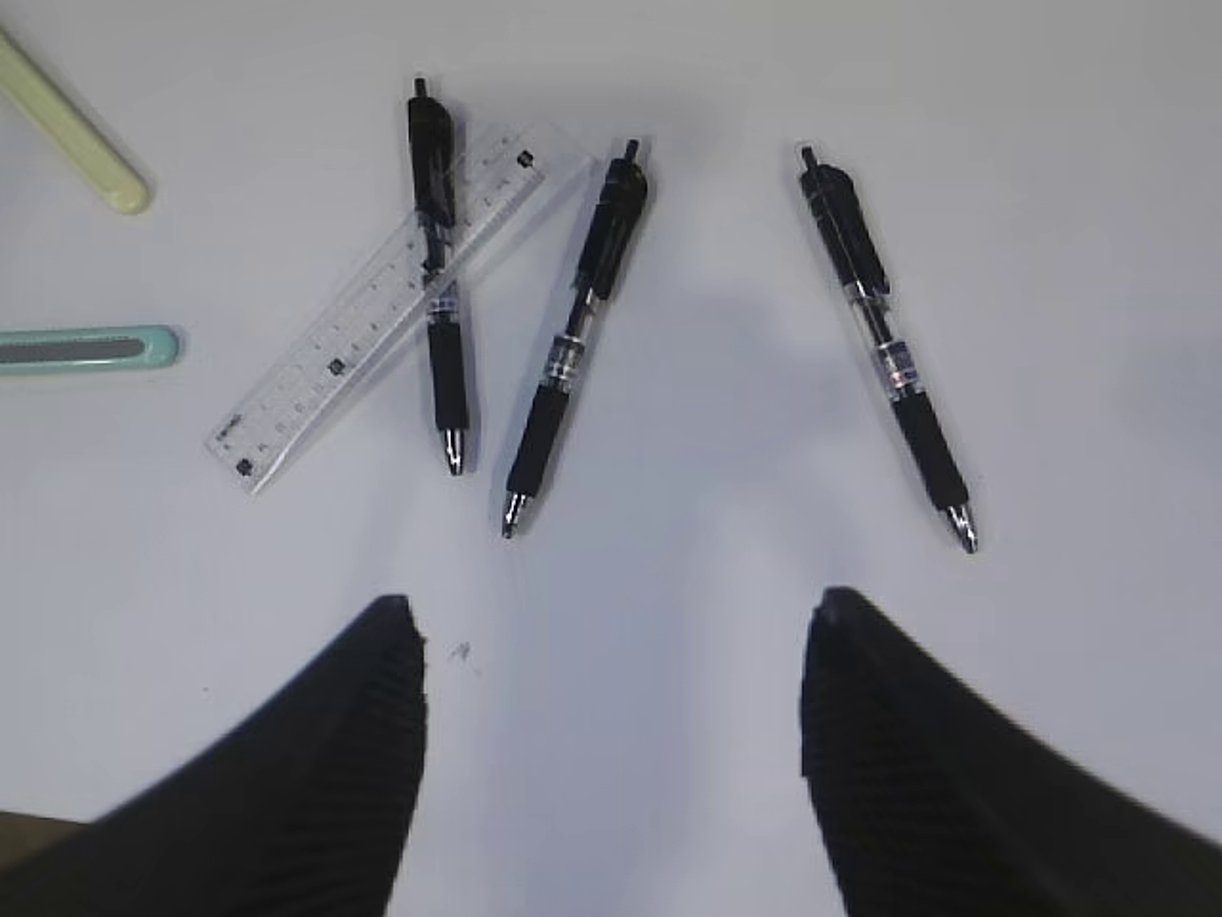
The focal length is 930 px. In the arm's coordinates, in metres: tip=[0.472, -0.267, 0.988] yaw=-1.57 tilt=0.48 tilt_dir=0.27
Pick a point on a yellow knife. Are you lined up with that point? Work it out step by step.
Yellow knife: pixel (23, 81)
Where the gripper would land: (674, 518)
Offset right in the image ≈ -0.251 m
Offset up in the image ≈ 0.167 m
Image right, in the arm's axes = (cos(yaw), sin(yaw)) = (cos(-1.57), sin(-1.57)) = (0.001, -1.000)
Image up, in the arm's axes = (-sin(yaw), cos(yaw)) = (1.000, 0.001)
Move = offset right · image right + offset up · image up = -0.251 · (0.001, -1.000) + 0.167 · (1.000, 0.001) = (0.167, 0.251) m
Target = tip + move = (0.472, -0.267) + (0.167, 0.251) = (0.639, -0.016) m
Distance to move = √(0.167² + 0.251²) = 0.301 m
Lined up (within 0.02 m)? 0.301 ≥ 0.02, so no
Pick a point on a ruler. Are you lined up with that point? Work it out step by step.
Ruler: pixel (510, 167)
Where the gripper would land: (674, 518)
Offset right in the image ≈ -0.057 m
Offset up in the image ≈ 0.123 m
Image right, in the arm's axes = (cos(yaw), sin(yaw)) = (cos(-1.57), sin(-1.57)) = (0.001, -1.000)
Image up, in the arm's axes = (-sin(yaw), cos(yaw)) = (1.000, 0.001)
Move = offset right · image right + offset up · image up = -0.057 · (0.001, -1.000) + 0.123 · (1.000, 0.001) = (0.123, 0.057) m
Target = tip + move = (0.472, -0.267) + (0.123, 0.057) = (0.595, -0.210) m
Distance to move = √(0.123² + 0.057²) = 0.136 m
Lined up (within 0.02 m)? 0.136 ≥ 0.02, so no
